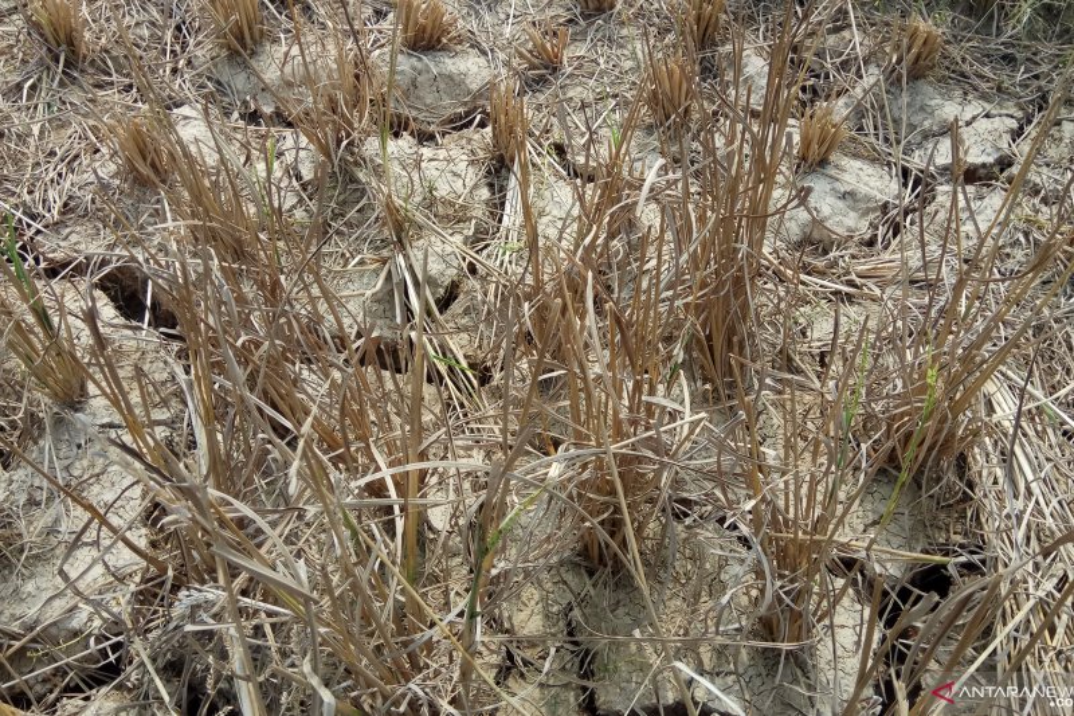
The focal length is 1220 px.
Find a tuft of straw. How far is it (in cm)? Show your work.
Location: (819, 136)
Edges: (807, 171), (831, 105)
Size in pixels = √((831 − 807)² + (171 − 105)²) = 70 px
Actual size ≈ 11.3 cm
Depth = focal length × actual size / size in pixels = 1220 × 11.3 / 70 = 196.9 cm
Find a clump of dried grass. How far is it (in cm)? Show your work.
Location: (338, 98)
Edges: (318, 151), (357, 50)
Size in pixels = √((357 − 318)² + (151 − 50)²) = 108 px
Actual size ≈ 17.2 cm
Depth = focal length × actual size / size in pixels = 1220 × 17.2 / 108 = 194.3 cm
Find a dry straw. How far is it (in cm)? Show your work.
Location: (508, 121)
Edges: (504, 82), (512, 163)
Size in pixels = √((512 − 504)² + (163 − 82)²) = 81 px
Actual size ≈ 13.0 cm
Depth = focal length × actual size / size in pixels = 1220 × 13.0 / 81 = 195.8 cm
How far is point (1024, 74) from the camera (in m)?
2.115
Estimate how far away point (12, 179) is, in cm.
193.5
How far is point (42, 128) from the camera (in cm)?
201.1
